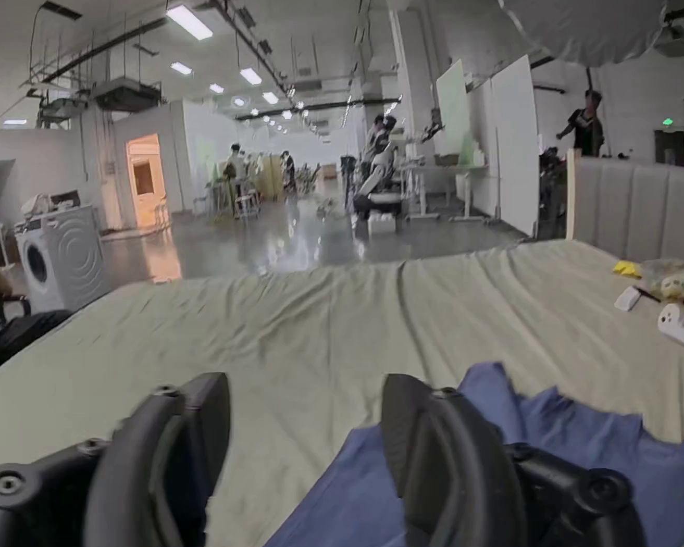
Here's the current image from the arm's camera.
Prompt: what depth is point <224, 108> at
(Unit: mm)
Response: Depth: 6720 mm.

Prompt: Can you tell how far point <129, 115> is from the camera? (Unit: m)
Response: I'd estimate 5.440 m.

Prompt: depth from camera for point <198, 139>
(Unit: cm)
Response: The camera is 615.8 cm from point <198, 139>.

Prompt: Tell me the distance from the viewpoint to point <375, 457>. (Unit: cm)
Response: About 34.3 cm.

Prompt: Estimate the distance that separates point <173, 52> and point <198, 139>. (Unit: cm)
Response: They're about 238.9 cm apart.

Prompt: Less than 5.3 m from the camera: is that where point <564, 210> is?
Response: yes

